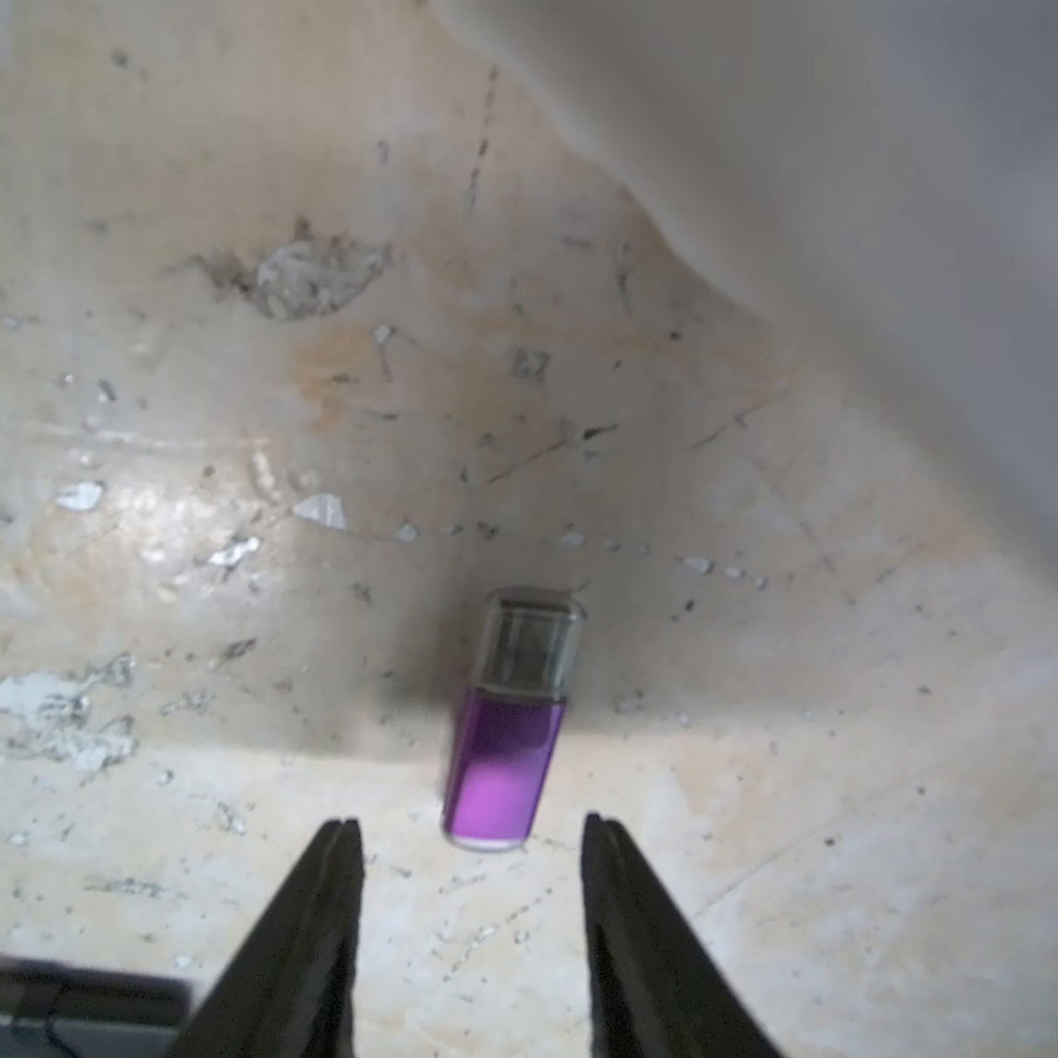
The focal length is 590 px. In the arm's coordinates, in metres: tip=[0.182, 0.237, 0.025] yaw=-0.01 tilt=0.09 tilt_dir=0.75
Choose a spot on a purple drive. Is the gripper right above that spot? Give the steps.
Purple drive: at (519, 689)
Where the gripper would land: (449, 796)
Offset right in the image: about 0.011 m
Offset up in the image: about 0.023 m
Image right, in the arm's axes = (cos(yaw), sin(yaw)) = (cos(-0.01), sin(-0.01)) = (1.000, -0.010)
Image up, in the arm's axes = (-sin(yaw), cos(yaw)) = (0.010, 1.000)
Move = offset right * image right + offset up * image up = 0.011 * (1.000, -0.010) + 0.023 * (0.010, 1.000) = (0.011, 0.023) m
Target = tip + move = (0.182, 0.237) + (0.011, 0.023) = (0.193, 0.260) m
Length of the move = sqrt(0.011^2 + 0.023^2) = 0.025 m
Lined up (within 0.02 m)? 0.025 >= 0.02, so no
